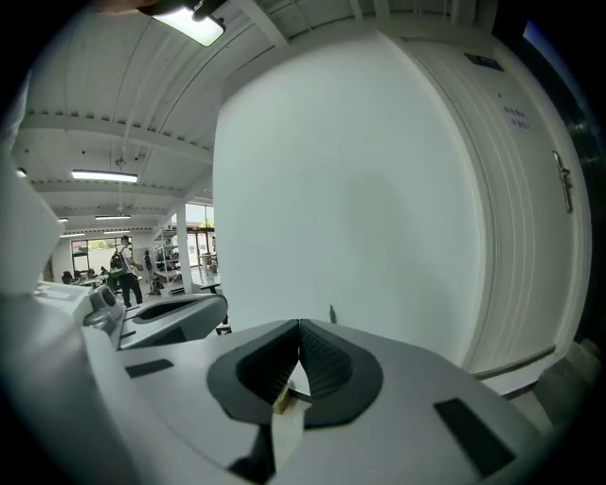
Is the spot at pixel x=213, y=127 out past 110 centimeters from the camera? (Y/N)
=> Y.
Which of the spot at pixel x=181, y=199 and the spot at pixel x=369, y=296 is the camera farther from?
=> The spot at pixel x=181, y=199.
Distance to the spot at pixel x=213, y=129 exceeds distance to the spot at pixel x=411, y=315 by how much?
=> About 121.4 centimeters.
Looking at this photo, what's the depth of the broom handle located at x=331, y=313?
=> About 61.2 centimeters.
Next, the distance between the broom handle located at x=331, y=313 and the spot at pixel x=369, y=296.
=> About 19.0 centimeters.
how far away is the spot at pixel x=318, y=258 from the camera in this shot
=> About 62.6 centimeters.
